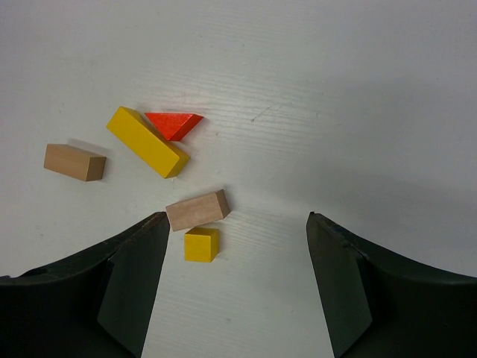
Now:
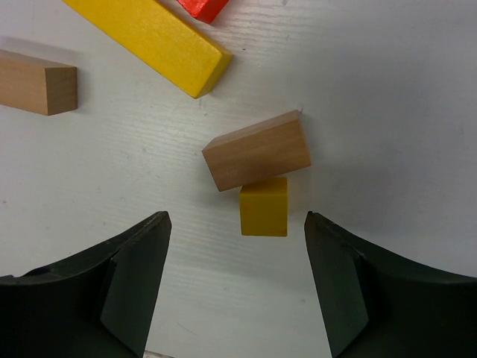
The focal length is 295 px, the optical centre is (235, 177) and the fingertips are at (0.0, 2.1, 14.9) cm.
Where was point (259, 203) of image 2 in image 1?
[195, 239]
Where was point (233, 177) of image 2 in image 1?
[182, 223]
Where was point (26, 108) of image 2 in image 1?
[74, 176]
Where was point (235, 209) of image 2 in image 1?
[181, 244]
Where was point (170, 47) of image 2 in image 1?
[154, 151]
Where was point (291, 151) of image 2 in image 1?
[214, 209]
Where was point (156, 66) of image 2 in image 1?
[147, 160]
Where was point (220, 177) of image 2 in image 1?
[174, 222]
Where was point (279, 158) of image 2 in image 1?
[207, 213]
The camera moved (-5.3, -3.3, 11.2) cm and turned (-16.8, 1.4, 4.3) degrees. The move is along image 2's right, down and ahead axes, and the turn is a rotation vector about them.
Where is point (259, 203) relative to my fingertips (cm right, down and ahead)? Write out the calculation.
Same point in image 1: (195, 239)
Lens distortion: small
With the camera's turn undone = (195, 239) rotated by (16.8, -1.4, -4.3) degrees = (190, 155)
Disparity in x = 190 - 259 = -69 px
Pixels from centre = 190 - 235 = -45 px
Depth = (focal length × move right - pixels from centre × move ahead) / disparity = (295 × (-5.3) - (-45) × 11.2) / (-69) = (-1563.5 - (-504)) / (-69) = -1059.5 / (-69) = 15.4 cm
Right of the camera = (x - centre x) × depth / focal length = (259 - 235) × 15.4 / 295 = 1.3 cm
Down from the camera = (y - centre y) × depth / focal length = (203 - 177) × 15.4 / 295 = 1.4 cm
From the fingertips = (right, down, depth) - fingertips = (1.3, 1.4, 15.4) - (0.0, 2.1, 14.9) = (1.3, -0.7, 0.5) cm
Would the fingertips close on that exact spot? maybe
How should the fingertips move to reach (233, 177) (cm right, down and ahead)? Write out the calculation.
Same point in image 1: (182, 223)
Lens distortion: small
With the camera's turn undone = (182, 223) rotated by (16.8, -1.4, -4.3) degrees = (175, 140)
Disparity in x = 175 - 233 = -58 px
Pixels from centre = 175 - 235 = -60 px
Depth = (focal length × move right - pixels from centre × move ahead) / disparity = (295 × (-5.3) - (-60) × 11.2) / (-58) = (-1563.5 - (-672)) / (-58) = -891.5 / (-58) = 15.4 cm
Right of the camera = (x - centre x) × depth / focal length = (233 - 235) × 15.4 / 295 = -0.1 cm
Down from the camera = (y - centre y) × depth / focal length = (177 - 177) × 15.4 / 295 = 0.0 cm
From the fingertips = (right, down, depth) - fingertips = (-0.1, 0.0, 15.4) - (0.0, 2.1, 14.9) = (-0.1, -2.1, 0.5) cm
Would the fingertips close on that exact spot? no
